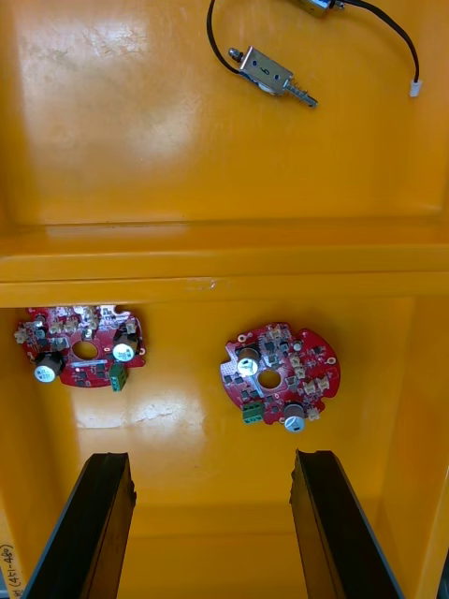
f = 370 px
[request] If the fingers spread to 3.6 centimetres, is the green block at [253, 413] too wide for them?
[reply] No
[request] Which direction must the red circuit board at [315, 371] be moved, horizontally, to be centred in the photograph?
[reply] left
